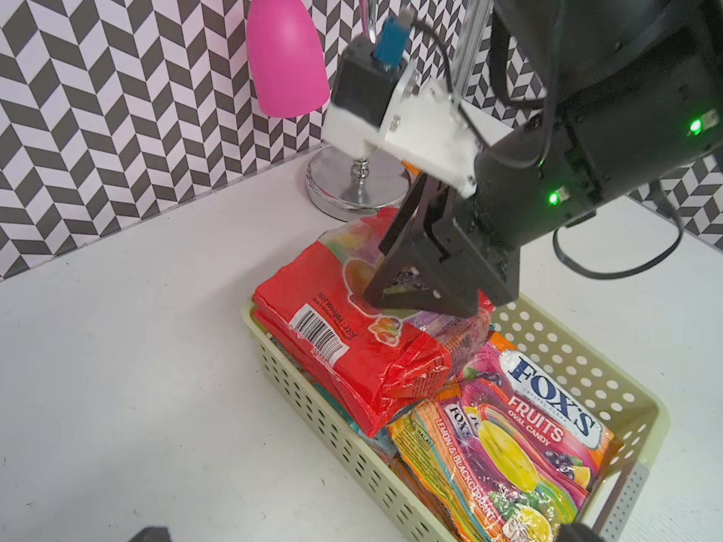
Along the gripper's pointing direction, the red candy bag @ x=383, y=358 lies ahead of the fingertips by 17 centimeters.
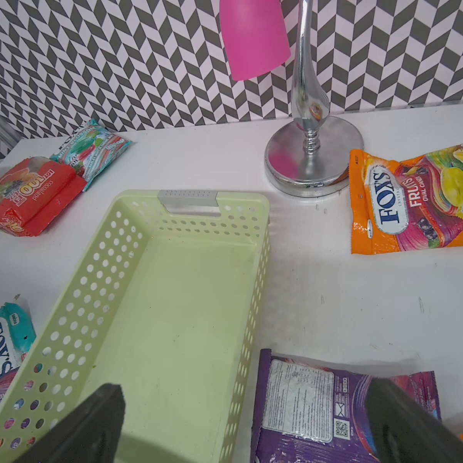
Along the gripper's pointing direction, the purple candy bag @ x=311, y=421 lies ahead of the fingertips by 8 centimeters.
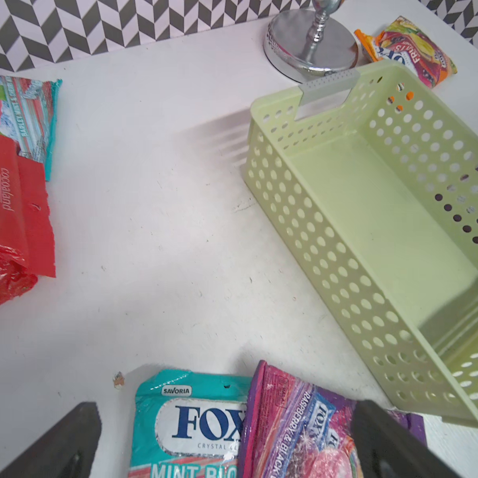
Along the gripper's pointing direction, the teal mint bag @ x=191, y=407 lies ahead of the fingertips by 7 centimeters.
